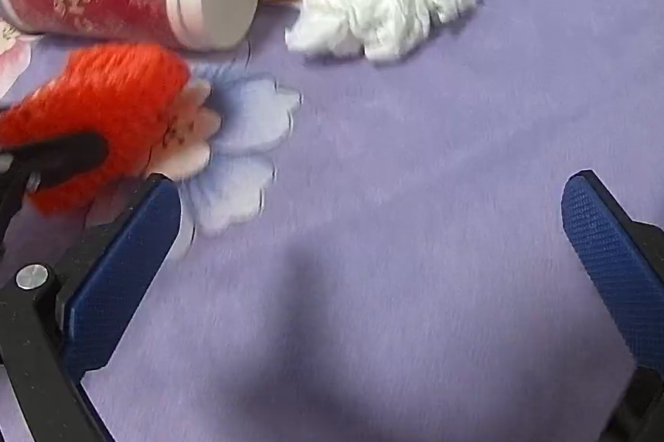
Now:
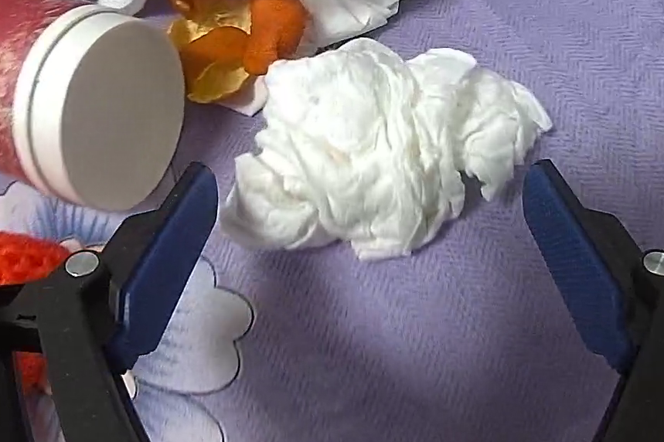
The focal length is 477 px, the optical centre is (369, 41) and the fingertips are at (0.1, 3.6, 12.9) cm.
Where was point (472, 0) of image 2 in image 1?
out of view
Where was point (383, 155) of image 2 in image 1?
out of view
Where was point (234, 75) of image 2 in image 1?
out of view
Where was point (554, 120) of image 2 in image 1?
out of view
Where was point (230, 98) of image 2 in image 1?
out of view
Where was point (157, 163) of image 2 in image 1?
[244, 24]
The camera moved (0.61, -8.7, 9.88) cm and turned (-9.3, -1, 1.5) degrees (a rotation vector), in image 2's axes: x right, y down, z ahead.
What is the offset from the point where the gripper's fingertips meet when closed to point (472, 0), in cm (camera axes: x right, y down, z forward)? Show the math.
Same point in image 1: out of view, so can't triangulate
Depth by eye ≈ 17.5 cm
Right of the camera = (x − centre x) × depth ÷ focal length = (472 − 369) × 17.5 ÷ 477 = 3.8 cm
Down from the camera = (y − centre y) × depth ÷ focal length = (0 − 41) × 17.5 ÷ 477 = -1.5 cm
Offset = (right, down, depth) − fingertips = (3.8, -1.5, 17.5) − (0.1, 3.6, 12.9) = (3.7, -5.1, 4.6) cm
If I closed now, would that point be between the fingertips? no
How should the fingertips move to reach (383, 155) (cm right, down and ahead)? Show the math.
Same point in image 1: out of view, so can't triangulate
Depth by eye ≈ 11.2 cm
Right of the camera = (x − centre x) × depth ÷ focal length = (383 − 369) × 11.2 ÷ 477 = 0.3 cm
Down from the camera = (y − centre y) × depth ÷ focal length = (155 − 41) × 11.2 ÷ 477 = 2.7 cm
Offset = (right, down, depth) − fingertips = (0.3, 2.7, 11.2) − (0.1, 3.6, 12.9) = (0.2, -0.9, -1.7) cm
If I closed now, would that point be between the fingertips? maybe
